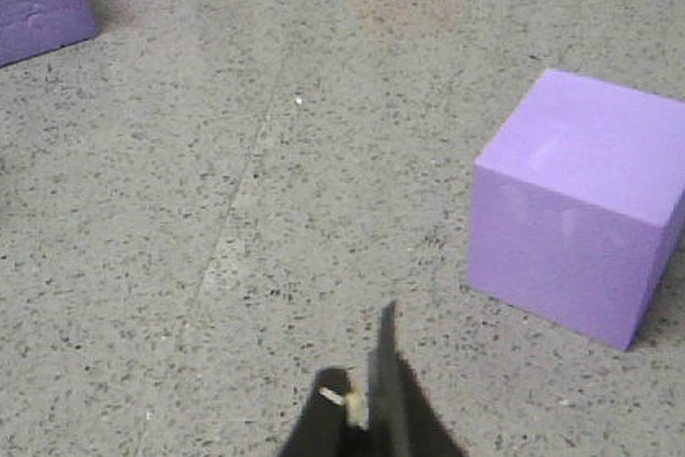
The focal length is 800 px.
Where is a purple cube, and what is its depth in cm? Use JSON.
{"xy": [589, 172], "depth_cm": 24.5}
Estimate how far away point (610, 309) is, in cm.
25.8
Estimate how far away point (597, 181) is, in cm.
24.2
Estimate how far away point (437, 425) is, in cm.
9.4
